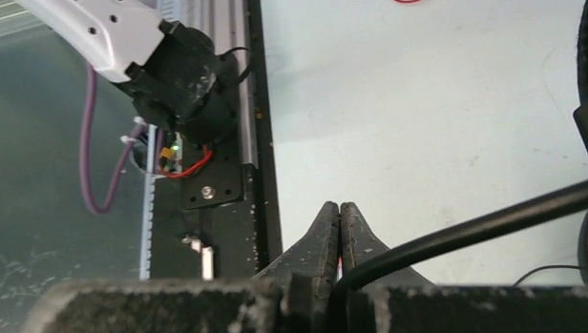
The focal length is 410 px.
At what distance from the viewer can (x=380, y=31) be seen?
0.492 meters

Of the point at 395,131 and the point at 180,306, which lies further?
the point at 395,131

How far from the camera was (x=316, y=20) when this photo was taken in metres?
0.526

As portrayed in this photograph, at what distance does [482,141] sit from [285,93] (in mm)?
230

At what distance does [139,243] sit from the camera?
46.5cm

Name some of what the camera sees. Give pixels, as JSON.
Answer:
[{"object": "thin black cable", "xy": [543, 209]}]

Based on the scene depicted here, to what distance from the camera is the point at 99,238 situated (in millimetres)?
483

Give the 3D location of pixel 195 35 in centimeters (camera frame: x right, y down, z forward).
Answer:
(-8.8, -11.9, 38.3)

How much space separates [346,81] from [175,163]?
220 mm

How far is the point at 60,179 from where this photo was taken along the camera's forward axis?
21.11 inches

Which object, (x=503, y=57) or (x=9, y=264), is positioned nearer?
(x=503, y=57)

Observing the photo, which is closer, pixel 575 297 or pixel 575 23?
pixel 575 297

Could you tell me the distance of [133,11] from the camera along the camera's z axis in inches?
13.61

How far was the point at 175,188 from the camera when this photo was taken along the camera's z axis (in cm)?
47.9

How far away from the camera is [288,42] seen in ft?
1.721

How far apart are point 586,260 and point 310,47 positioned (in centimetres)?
37.4

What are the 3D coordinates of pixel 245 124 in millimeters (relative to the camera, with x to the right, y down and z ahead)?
(-54, -49, 489)

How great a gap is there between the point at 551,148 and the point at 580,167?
0.104 feet
